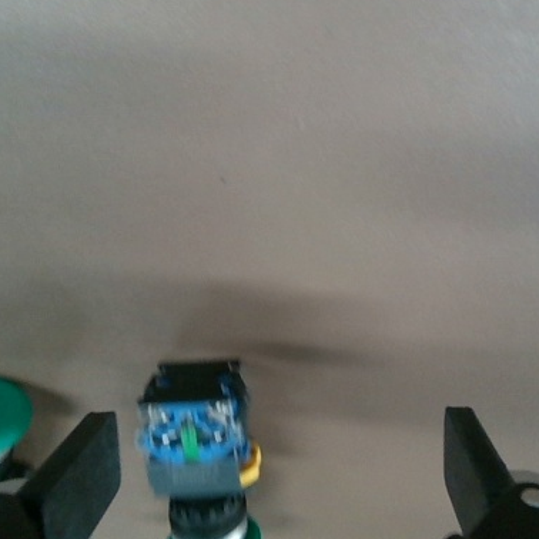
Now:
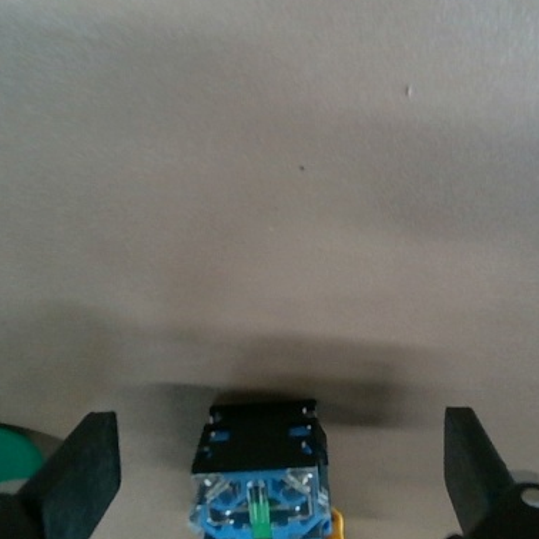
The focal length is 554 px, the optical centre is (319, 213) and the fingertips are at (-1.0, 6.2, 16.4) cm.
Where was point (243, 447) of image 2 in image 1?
[178, 389]
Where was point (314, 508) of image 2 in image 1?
[230, 434]
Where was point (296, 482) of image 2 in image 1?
[216, 414]
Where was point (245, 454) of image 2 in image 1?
[179, 393]
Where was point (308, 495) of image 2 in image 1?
[225, 424]
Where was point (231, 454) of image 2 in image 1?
[168, 393]
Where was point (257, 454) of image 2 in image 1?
[187, 393]
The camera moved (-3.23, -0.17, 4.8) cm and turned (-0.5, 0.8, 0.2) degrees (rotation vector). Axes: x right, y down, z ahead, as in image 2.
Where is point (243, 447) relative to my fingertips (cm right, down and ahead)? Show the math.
Same point in image 1: (178, 389)
Lens distortion: small
Without the rotation = (178, 389) rotated by (0.5, -0.8, -0.2) degrees = (171, 385)
Shift in x = 171 − 243 = -72 px
Pixels from centre = 171 − 319 = -148 px
Depth = (focal length × move right − pixels from centre × move ahead) / shift = (554 × (-3.23) − (-148) × 4.8) / (-72) = (-1789.42 − (-710.4)) / (-72) = -1079.02 / (-72) = 15.0 cm
Right of the camera = (x − centre x) × depth / focal length = (243 − 319) × 15.0 / 554 = -2.1 cm
Down from the camera = (y − centre y) × depth / focal length = (447 − 213) × 15.0 / 554 = 6.3 cm
From the fingertips = (right, down, depth) − fingertips = (-2.1, 6.3, 15.0) − (-1.0, 6.2, 16.4) = (-1.1, 0.1, -1.4) cm
Would the fingertips close on that exact spot? yes
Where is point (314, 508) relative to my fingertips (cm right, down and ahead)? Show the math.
Same point in image 1: (230, 434)
Lens distortion: small
Without the rotation = (230, 434) rotated by (0.5, -0.8, -0.2) degrees = (223, 429)
Shift in x = 223 − 314 = -91 px
Pixels from centre = 223 − 319 = -96 px
Depth = (focal length × move right − pixels from centre × move ahead) / shift = (554 × (-3.23) − (-96) × 4.8) / (-91) = (-1789.42 − (-460.8)) / (-91) = -1328.62 / (-91) = 14.6 cm
Right of the camera = (x − centre x) × depth / focal length = (314 − 319) × 14.6 / 554 = -0.1 cm
Down from the camera = (y − centre y) × depth / focal length = (508 − 213) × 14.6 / 554 = 7.8 cm
From the fingertips = (right, down, depth) − fingertips = (-0.1, 7.8, 14.6) − (-1.0, 6.2, 16.4) = (0.9, 1.6, -1.8) cm
Would the fingertips close on that exact spot? maybe
